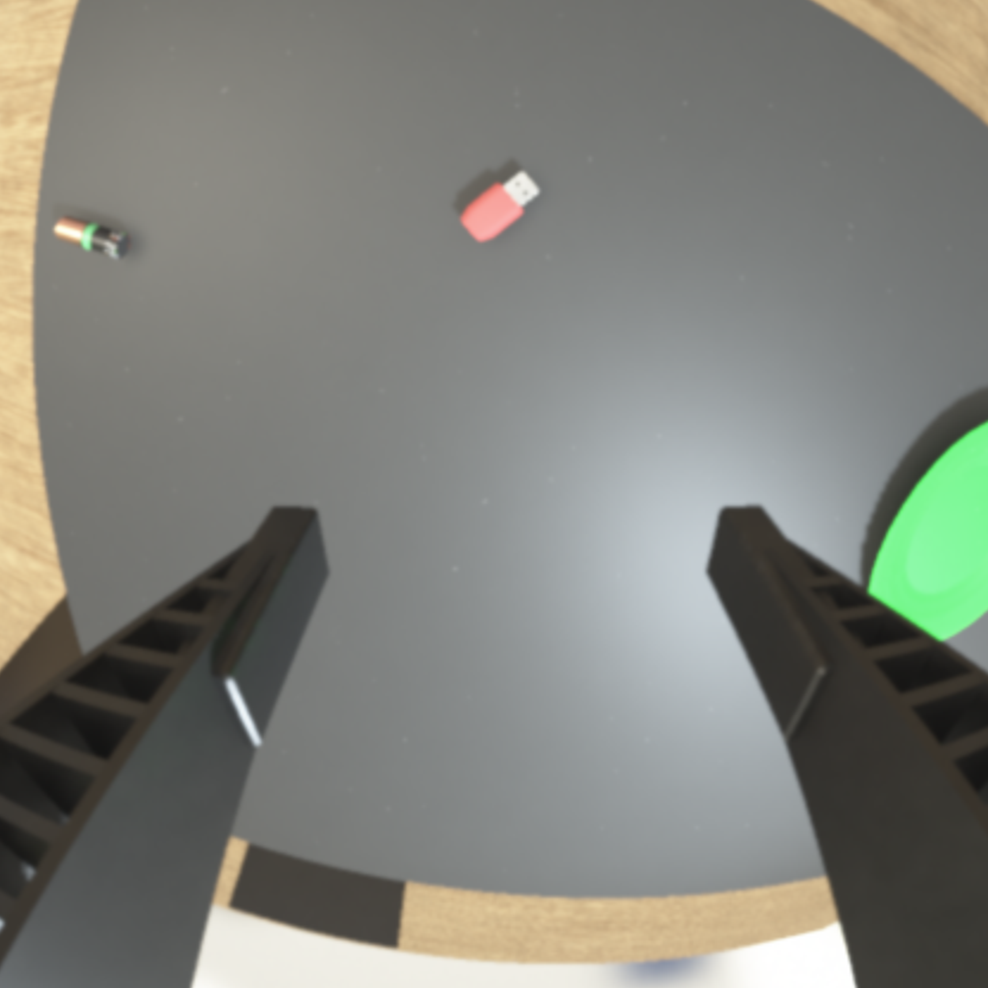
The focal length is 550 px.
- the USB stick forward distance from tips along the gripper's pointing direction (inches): 7.2
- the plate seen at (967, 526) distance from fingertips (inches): 16.6
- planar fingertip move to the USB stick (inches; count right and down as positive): (-0.1, -2.1)
